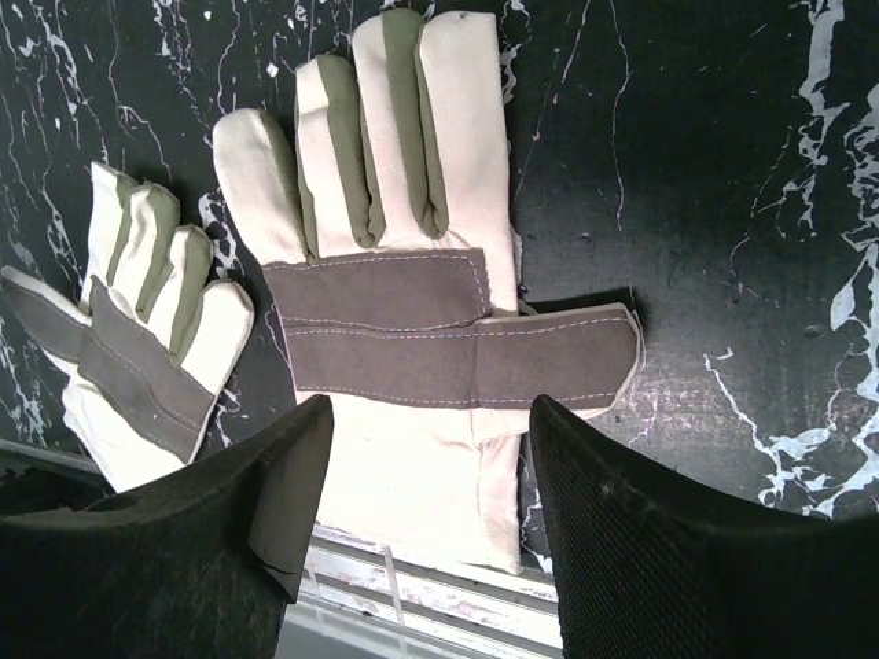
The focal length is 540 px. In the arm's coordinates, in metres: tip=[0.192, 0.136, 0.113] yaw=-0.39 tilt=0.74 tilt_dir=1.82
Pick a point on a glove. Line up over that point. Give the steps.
Glove: pixel (151, 342)
Spot straight below the gripper: (535, 329)
Offset right in the image ≈ -0.262 m
Offset up in the image ≈ -0.047 m
Image right, in the arm's axes = (cos(yaw), sin(yaw)) = (cos(-0.39), sin(-0.39)) = (0.925, -0.380)
Image up, in the arm's axes = (-sin(yaw), cos(yaw)) = (0.380, 0.925)
Move = offset right × image right + offset up × image up = -0.262 × (0.925, -0.380) + (-0.047) × (0.380, 0.925) = (-0.260, 0.056) m
Goal = tip + move = (0.192, 0.136) + (-0.260, 0.056) = (-0.068, 0.192) m
Distance to move = √((-0.260)² + 0.056²) = 0.266 m
Lined up before moving (within 0.02 m)? 0.266 ≥ 0.02, so no
